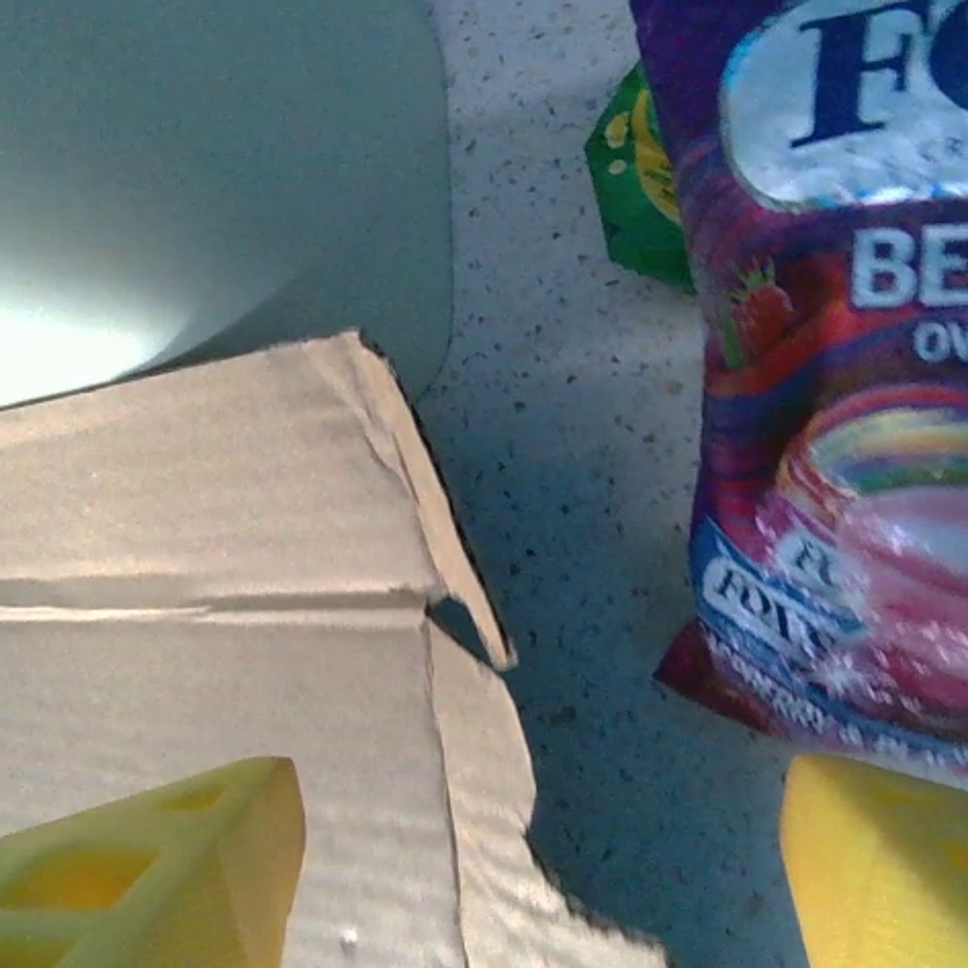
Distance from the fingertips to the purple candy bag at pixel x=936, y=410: 76 mm.
